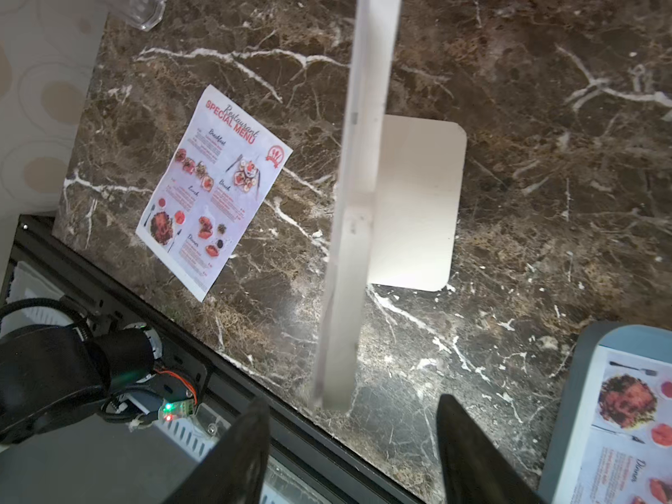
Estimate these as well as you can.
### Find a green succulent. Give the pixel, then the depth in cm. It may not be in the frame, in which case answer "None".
None

### Distance of the tray at (570,392) from the lens? Answer in a sentence. It may not be in the frame, in which case answer "None".
The camera sees the tray at (570,392) at a depth of 22.2 cm.

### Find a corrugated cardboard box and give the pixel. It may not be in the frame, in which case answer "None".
None

